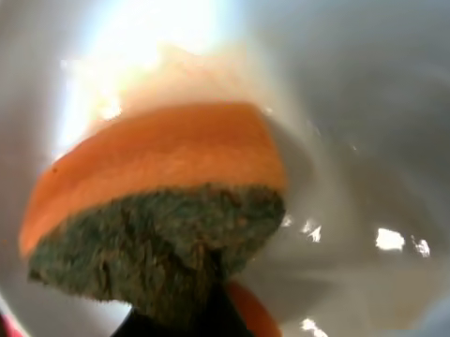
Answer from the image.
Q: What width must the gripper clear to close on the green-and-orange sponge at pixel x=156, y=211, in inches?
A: 2.4 inches
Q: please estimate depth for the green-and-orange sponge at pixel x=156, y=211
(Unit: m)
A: 0.070 metres
